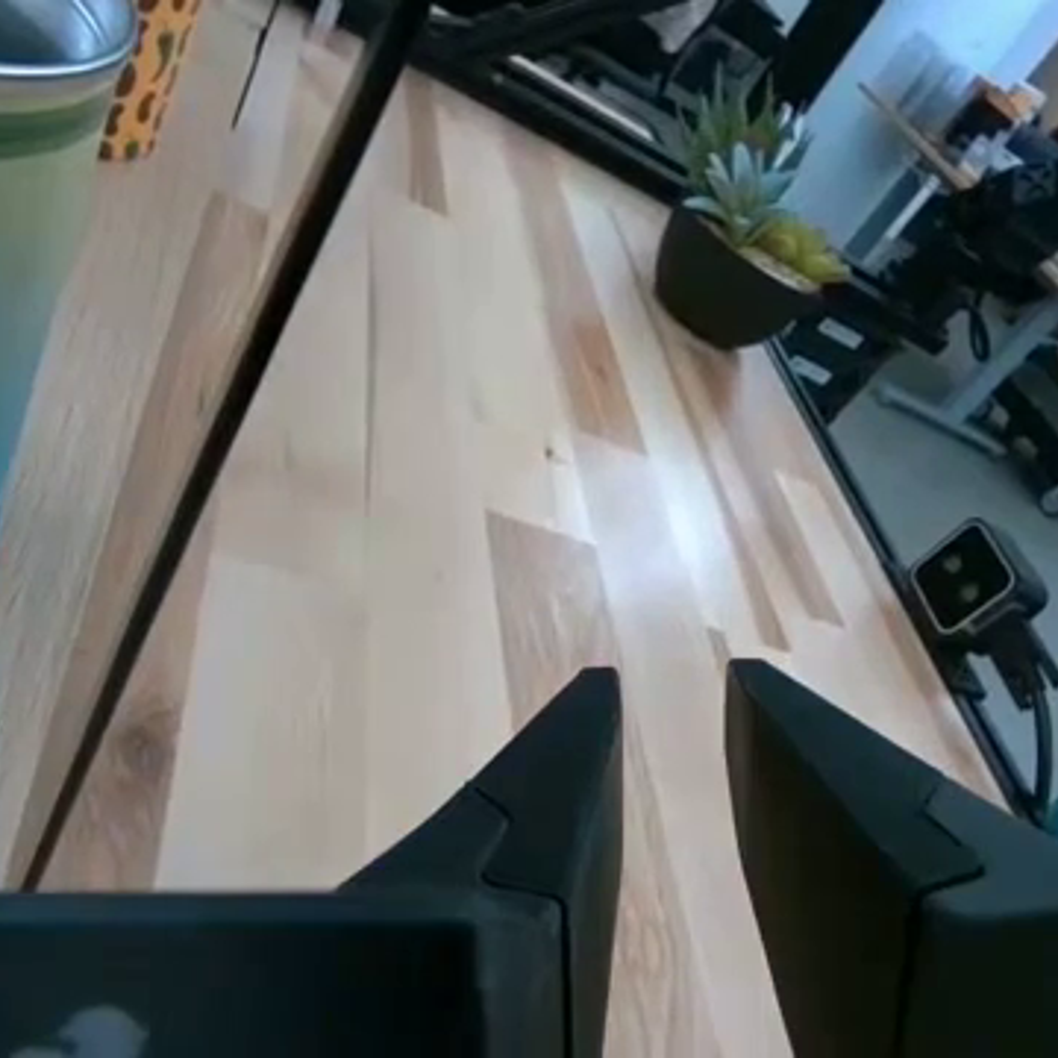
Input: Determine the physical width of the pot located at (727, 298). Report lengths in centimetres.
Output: I'd estimate 5.5 cm.
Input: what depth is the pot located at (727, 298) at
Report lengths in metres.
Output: 0.549 m.
